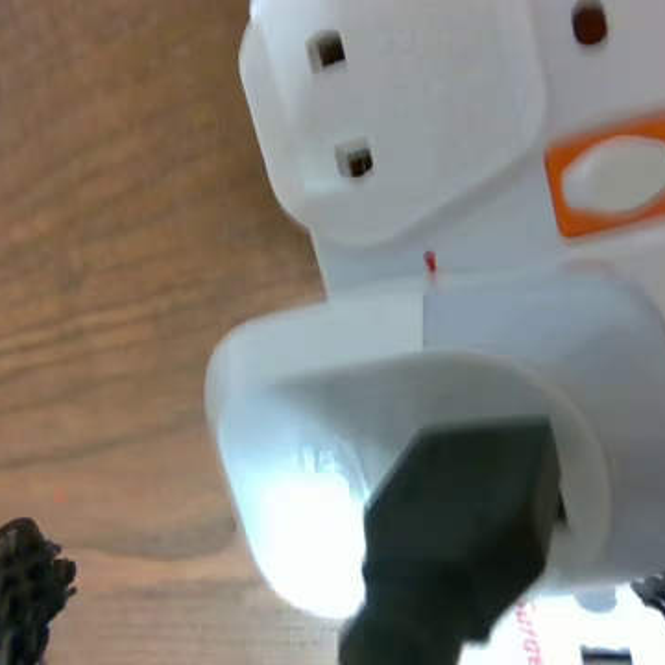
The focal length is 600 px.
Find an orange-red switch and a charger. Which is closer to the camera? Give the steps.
Orange-red switch: at (621, 178), depth ~ 9.2 cm
Charger: at (455, 538), depth ~ 4.8 cm
Depths: 4.8 < 9.2
Closer: charger
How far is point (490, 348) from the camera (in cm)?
7.2
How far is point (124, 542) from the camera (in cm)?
18.1
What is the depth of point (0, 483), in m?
0.195
